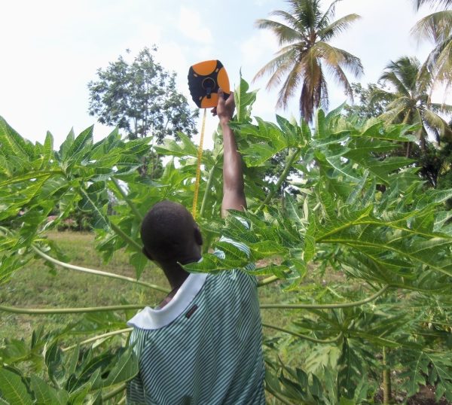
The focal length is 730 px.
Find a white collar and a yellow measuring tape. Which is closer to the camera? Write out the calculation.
White collar: pixel (171, 306), depth ~ 215.0 cm
Yellow measuring tape: pixel (199, 167), depth ~ 276.8 cm
Depths: 215.0 < 276.8
Answer: white collar
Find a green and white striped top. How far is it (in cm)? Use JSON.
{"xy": [201, 343], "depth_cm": 216.5}
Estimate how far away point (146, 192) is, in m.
2.774
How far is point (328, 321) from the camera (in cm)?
287.5
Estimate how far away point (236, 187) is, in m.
2.549
